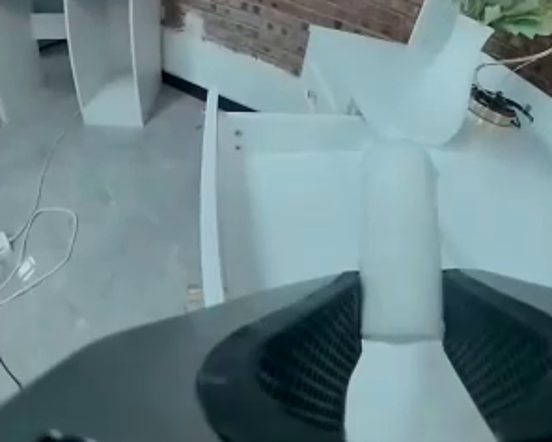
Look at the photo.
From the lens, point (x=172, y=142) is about 147.9 centimeters away.
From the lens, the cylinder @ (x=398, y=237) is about 10.9 centimeters away.
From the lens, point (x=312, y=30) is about 69.9 centimeters away.
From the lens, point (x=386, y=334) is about 11.0 centimeters away.
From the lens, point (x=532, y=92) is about 51.9 centimeters away.
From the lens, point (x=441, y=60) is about 29.5 centimeters away.
